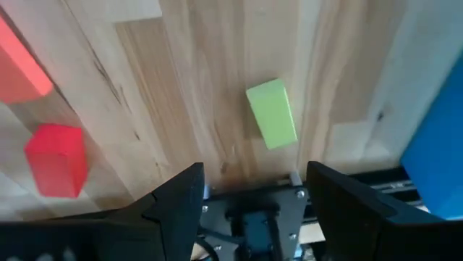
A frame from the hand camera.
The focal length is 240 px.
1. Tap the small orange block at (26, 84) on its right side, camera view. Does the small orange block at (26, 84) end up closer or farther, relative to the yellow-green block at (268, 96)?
farther
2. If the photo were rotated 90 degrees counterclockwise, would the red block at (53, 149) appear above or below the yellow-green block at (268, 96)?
below
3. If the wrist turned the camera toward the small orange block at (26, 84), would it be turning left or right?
left
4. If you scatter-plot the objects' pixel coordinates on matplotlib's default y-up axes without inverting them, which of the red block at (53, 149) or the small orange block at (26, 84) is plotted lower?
the small orange block
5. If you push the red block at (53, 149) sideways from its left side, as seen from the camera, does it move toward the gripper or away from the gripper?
toward the gripper
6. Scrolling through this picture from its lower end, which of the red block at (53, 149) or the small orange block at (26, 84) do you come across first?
the red block
